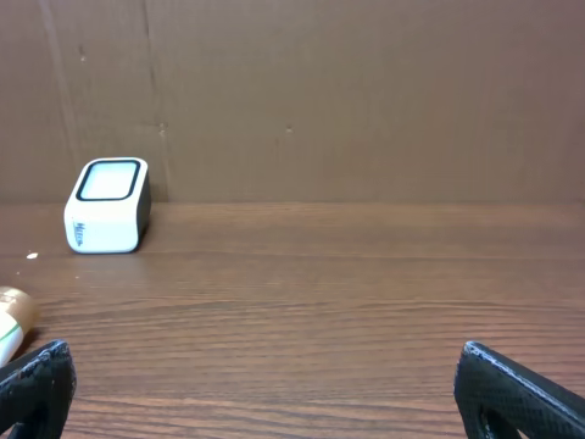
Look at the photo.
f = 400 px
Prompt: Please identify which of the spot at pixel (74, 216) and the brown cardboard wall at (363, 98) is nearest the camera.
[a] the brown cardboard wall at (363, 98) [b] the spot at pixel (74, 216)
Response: b

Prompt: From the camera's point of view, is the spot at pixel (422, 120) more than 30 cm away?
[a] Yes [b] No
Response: a

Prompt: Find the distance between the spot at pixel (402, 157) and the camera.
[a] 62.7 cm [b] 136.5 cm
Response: a

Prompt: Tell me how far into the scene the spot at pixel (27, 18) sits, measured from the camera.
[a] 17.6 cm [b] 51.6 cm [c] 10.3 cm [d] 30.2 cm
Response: b

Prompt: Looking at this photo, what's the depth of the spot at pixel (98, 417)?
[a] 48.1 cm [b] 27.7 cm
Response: b

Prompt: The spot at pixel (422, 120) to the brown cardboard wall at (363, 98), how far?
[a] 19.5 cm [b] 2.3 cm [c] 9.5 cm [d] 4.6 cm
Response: c

